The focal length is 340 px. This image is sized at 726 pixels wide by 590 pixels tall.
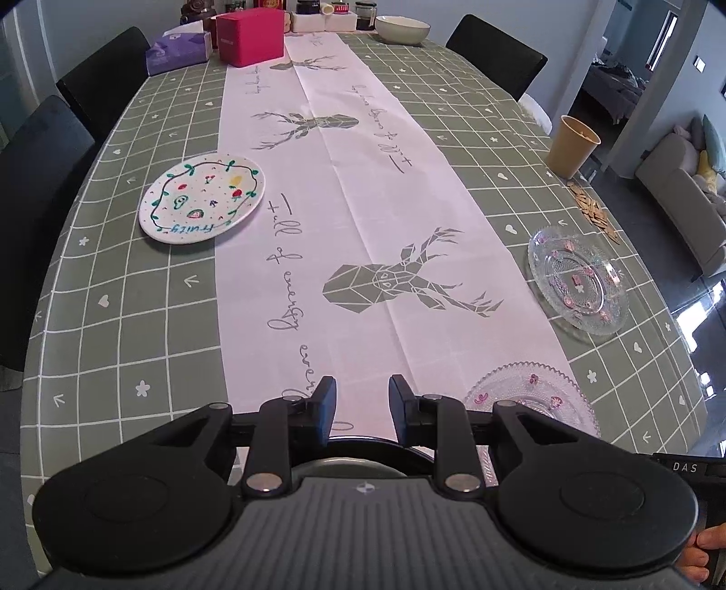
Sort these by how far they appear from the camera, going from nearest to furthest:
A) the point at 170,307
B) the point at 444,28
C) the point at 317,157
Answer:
the point at 170,307 < the point at 317,157 < the point at 444,28

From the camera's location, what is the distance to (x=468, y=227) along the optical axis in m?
0.353

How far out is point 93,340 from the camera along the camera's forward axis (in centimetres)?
23.6

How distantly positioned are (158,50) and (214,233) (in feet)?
2.076

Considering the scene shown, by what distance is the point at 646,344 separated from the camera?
302 millimetres

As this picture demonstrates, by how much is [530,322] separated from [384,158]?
262mm

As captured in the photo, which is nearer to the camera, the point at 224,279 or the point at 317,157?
the point at 224,279

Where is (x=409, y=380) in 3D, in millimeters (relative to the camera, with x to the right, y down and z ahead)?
(35, 59, 257)

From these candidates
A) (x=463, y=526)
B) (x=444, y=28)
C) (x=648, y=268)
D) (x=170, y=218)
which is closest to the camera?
(x=463, y=526)

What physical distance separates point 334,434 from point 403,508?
18.7cm

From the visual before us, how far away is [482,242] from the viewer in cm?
34.4

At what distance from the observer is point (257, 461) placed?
6.7 centimetres

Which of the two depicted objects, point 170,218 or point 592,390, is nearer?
point 592,390

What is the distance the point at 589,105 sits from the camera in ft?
8.098

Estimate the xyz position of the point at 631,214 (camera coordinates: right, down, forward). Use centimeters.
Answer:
(177.5, -59.1, 166.4)

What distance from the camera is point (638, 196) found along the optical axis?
181.4cm

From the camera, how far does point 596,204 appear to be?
42.8 centimetres

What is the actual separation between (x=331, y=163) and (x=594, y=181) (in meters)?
2.201

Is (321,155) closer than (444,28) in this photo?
Yes

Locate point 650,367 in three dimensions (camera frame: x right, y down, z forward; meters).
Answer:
(0.336, 0.074, 0.286)

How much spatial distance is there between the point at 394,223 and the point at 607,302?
270mm

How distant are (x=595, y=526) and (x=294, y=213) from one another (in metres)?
0.343

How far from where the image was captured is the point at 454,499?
56 mm
